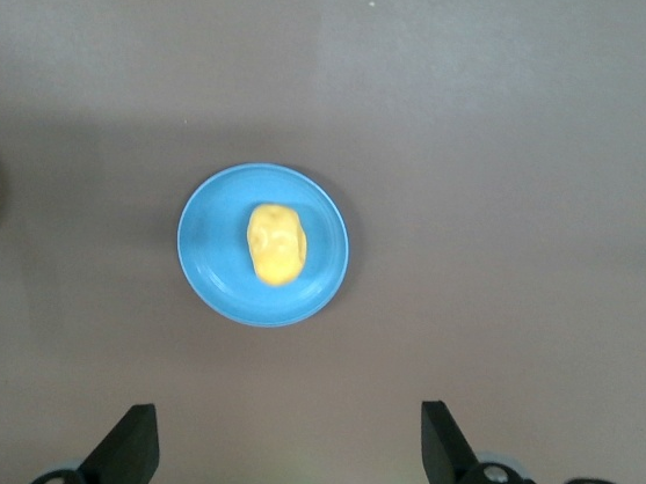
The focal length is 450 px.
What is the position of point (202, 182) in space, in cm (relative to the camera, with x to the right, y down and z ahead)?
(-13.9, -6.9, 51.8)

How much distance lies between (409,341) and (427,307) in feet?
0.17

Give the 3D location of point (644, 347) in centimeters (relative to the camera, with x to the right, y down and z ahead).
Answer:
(40.3, 13.3, 55.9)

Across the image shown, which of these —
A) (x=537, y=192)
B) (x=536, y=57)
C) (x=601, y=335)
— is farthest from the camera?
(x=601, y=335)

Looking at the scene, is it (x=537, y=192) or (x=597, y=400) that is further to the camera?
(x=597, y=400)

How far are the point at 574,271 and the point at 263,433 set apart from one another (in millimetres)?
462

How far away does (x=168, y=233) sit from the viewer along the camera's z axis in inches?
21.26

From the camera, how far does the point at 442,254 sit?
532mm

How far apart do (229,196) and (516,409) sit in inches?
18.43

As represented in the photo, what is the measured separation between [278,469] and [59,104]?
56.2cm

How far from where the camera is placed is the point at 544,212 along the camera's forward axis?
0.51 meters

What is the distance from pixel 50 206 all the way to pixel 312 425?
17.44 inches

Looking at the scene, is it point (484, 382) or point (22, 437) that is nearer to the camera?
point (484, 382)

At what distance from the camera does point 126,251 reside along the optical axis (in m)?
0.55

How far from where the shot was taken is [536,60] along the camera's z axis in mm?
460

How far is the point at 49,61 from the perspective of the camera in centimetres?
48.2

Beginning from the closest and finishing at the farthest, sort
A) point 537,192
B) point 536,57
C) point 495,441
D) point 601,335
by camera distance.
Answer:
point 536,57, point 537,192, point 601,335, point 495,441

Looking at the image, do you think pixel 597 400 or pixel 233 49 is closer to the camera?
pixel 233 49

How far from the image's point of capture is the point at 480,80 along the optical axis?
46.9 centimetres

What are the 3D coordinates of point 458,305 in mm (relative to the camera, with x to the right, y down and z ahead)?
(167, 78, 553)

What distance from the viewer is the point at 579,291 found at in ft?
1.77

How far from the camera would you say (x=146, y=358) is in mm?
599

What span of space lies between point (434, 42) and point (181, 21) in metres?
0.26
